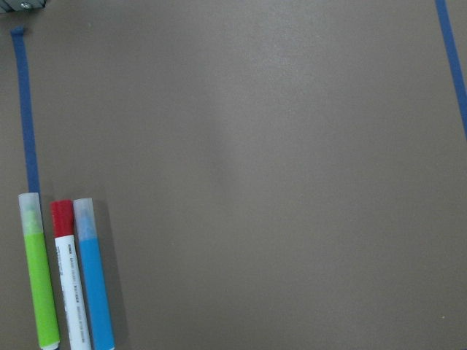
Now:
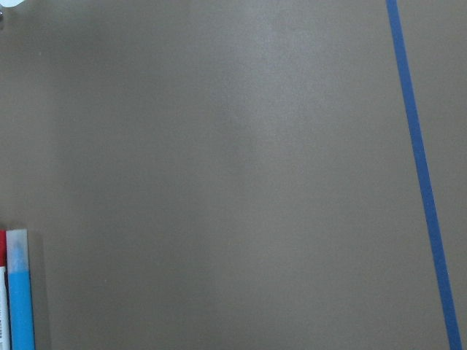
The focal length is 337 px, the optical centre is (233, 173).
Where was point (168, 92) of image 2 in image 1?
[220, 59]
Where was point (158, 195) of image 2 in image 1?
[218, 160]
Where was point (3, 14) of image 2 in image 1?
out of view
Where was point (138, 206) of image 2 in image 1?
[199, 172]
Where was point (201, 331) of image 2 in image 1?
[269, 287]
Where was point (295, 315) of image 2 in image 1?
[357, 267]
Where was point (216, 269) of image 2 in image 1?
[279, 228]
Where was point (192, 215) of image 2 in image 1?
[252, 178]
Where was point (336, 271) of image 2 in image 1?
[393, 225]
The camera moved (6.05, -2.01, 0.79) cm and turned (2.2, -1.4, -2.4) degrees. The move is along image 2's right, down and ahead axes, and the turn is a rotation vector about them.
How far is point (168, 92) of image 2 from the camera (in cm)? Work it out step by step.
Match in image 1: (220, 59)
Lens distortion: small
With the camera's turn undone = (220, 59) rotated by (-2.2, 1.4, 2.4) degrees = (233, 73)
Parallax in x = 233 - 168 = 65 px
Pixels from centre = 233 - 233 = 0 px
Depth = (focal length * move right - pixels from centre * move ahead) / parallax = (337 * 6.05 - 0 * 0.79) / 65 = (2038.85 - 0) / 65 = 2038.85 / 65 = 31.4 cm
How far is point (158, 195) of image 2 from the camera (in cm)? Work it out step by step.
Match in image 1: (218, 160)
Lens distortion: small
With the camera's turn undone = (218, 160) rotated by (-2.2, 1.4, 2.4) degrees = (227, 173)
Parallax in x = 227 - 158 = 69 px
Pixels from centre = 227 - 233 = -6 px
Depth = (focal length * move right - pixels from centre * move ahead) / parallax = (337 * 6.05 - (-6) * 0.79) / 69 = (2038.85 - (-4.74)) / 69 = 2043.59 / 69 = 29.6 cm
